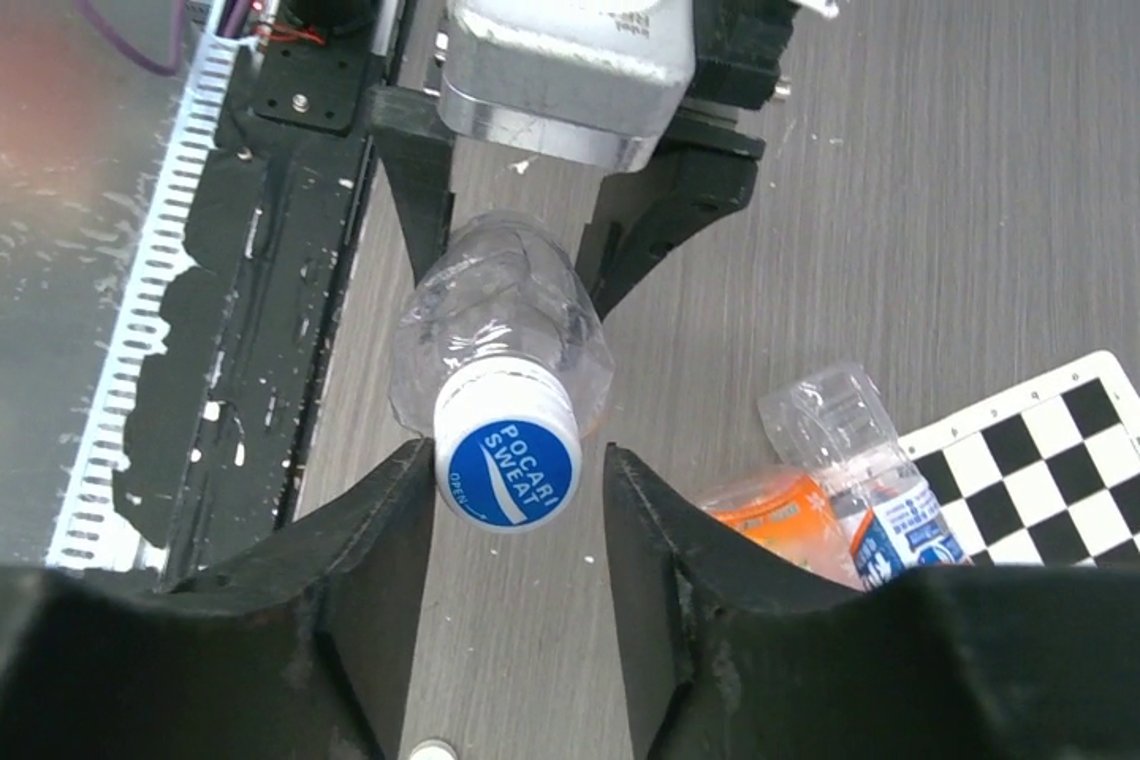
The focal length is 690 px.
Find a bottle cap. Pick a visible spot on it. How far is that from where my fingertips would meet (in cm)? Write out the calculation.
Where the fingertips would meet: pixel (515, 459), depth ≈ 14.9 cm
Bottle cap: pixel (504, 423), depth ≈ 13.3 cm
Forward = object depth - fingertip depth = 13.3 - 14.9 = -1.6 cm
Right of the fingertips ≈ -0.2 cm
Down from the fingertips ≈ -0.9 cm
Total distance = √(forward² + right² + down²) = √((-1.6)² + (-0.2)² + (-0.9)²) = 1.8 cm
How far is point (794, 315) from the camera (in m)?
0.494
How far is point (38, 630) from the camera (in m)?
0.034
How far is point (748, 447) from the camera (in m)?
0.472
